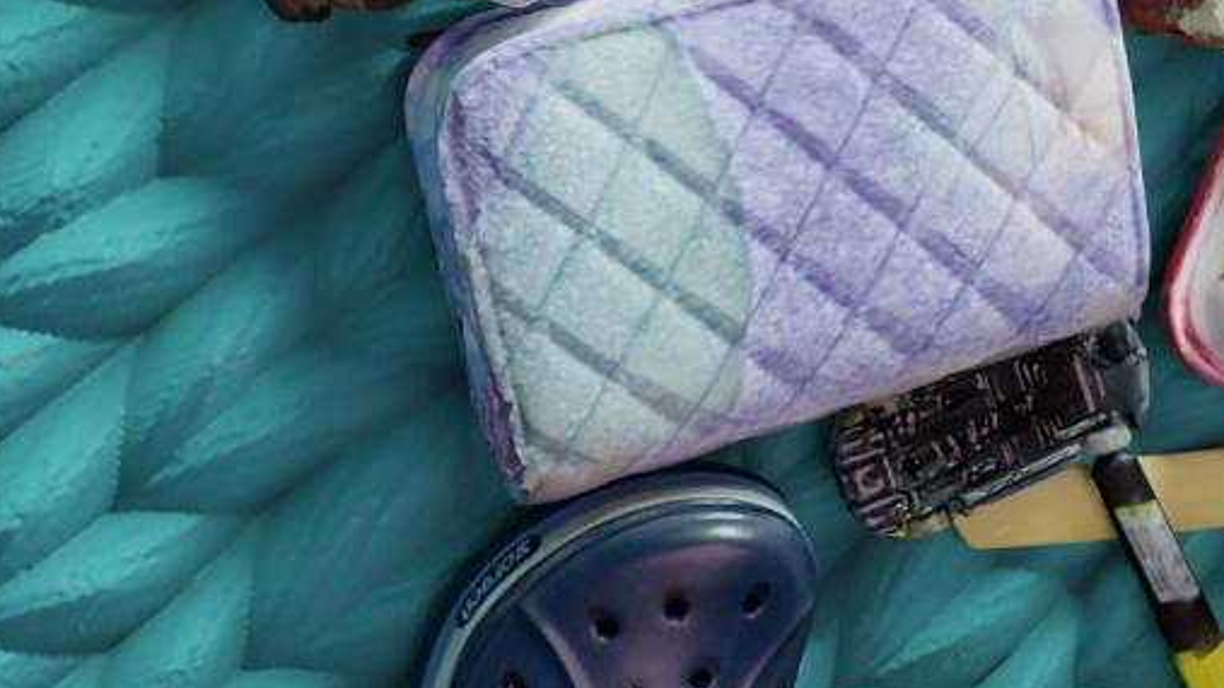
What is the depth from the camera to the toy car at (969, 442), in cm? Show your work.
Edge pixels: (837, 487), (1148, 383)
Physical size parallel to the image plane ≈ 9.9 cm
Apparent size = sqrt((1148 - 837)^2 + (487 - 383)^2) = 328 px
Focal length ≈ 2220 px
Depth = focal length * physical size / apparent size = 2220 * 9.9 / 328 = 67.0 cm
